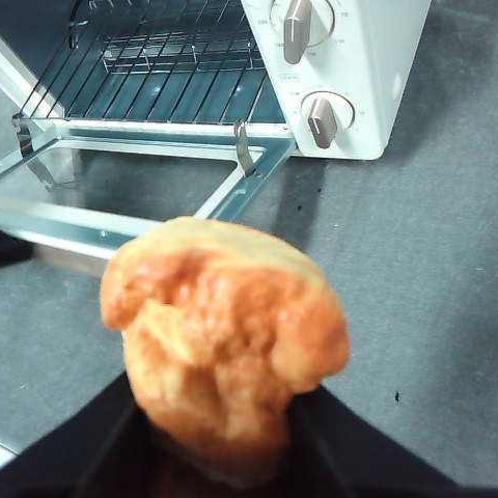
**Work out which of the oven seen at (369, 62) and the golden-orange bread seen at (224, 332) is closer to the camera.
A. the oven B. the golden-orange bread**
B

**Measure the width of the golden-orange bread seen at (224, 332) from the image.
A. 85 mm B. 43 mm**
B

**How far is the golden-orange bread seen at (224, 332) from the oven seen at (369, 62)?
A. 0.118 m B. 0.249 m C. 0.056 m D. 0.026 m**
B

